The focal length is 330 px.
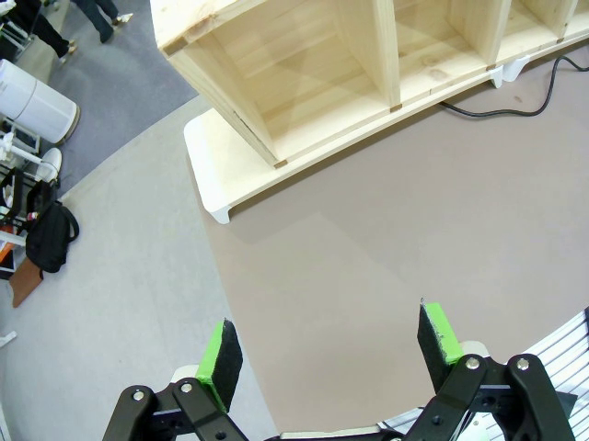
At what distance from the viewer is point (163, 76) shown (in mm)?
1847

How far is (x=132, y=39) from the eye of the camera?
2.11 m

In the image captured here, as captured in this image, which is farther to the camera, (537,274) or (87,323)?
(87,323)

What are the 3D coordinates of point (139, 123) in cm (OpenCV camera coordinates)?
(-93.7, -61.7, 180.9)

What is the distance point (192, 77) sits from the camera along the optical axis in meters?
0.28

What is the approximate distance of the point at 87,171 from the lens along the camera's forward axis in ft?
6.17

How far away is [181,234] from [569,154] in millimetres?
1484

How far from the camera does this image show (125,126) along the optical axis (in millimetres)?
1850

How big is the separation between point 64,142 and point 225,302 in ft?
6.17

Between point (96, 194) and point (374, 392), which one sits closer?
point (374, 392)

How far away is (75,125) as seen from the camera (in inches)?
81.59

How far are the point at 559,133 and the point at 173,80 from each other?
195.8cm

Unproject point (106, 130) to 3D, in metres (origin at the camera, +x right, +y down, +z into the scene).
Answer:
(-1.246, -0.628, 1.912)

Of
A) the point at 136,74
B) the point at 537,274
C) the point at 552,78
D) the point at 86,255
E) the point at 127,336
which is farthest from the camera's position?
the point at 136,74

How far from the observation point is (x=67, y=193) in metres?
1.89

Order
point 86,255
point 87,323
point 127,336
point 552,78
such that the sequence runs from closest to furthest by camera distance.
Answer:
point 552,78, point 127,336, point 87,323, point 86,255

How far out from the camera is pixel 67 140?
2.06 m

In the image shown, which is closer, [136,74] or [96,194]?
[96,194]

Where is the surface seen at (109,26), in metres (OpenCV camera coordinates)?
(-1.592, -1.715, 2.188)

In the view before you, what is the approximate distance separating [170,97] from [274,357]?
1745 millimetres

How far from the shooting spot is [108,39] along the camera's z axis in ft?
7.37

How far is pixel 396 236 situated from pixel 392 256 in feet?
0.10

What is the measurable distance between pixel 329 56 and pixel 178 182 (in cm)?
125.9
